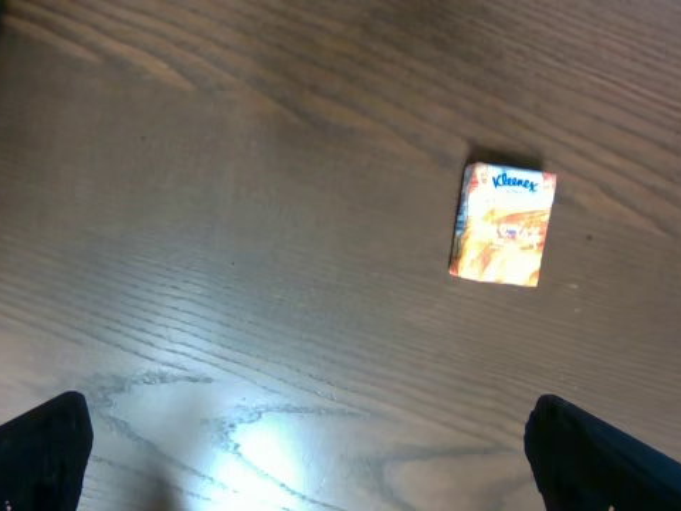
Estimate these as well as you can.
### Give me the range from the camera to the surface at x=202, y=378.
A: 66.9 cm B: 6.8 cm C: 31.2 cm D: 14.5 cm
C: 31.2 cm

### distance camera the surface at x=651, y=61
A: 59.7 cm B: 33.6 cm C: 105.9 cm
B: 33.6 cm

### How far is the surface at x=283, y=469 from me, looking through this camera?
A: 16.0 cm B: 7.8 cm C: 32.9 cm D: 67.7 cm
C: 32.9 cm

### Please tell me the depth of the surface at x=392, y=412 as seen from the camera.
A: 55.7 cm B: 33.7 cm C: 91.8 cm
B: 33.7 cm

